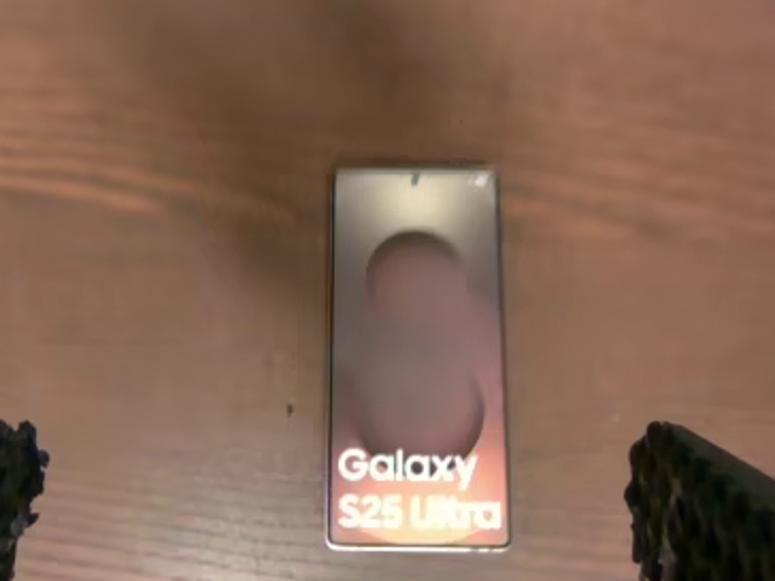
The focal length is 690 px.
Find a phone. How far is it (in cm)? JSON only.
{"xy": [418, 475], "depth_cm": 28.6}
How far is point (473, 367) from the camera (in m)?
0.298
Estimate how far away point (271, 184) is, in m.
0.322
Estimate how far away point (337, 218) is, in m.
0.313
